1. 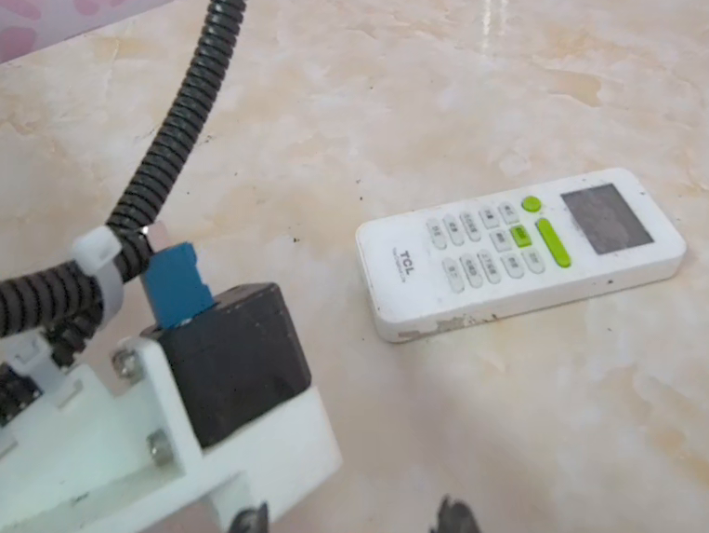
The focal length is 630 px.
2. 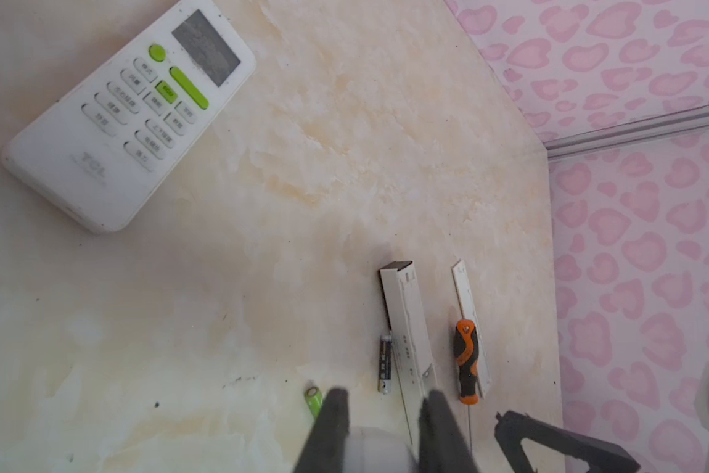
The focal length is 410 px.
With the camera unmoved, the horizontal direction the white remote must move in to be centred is right.
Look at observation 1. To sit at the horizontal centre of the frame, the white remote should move left.
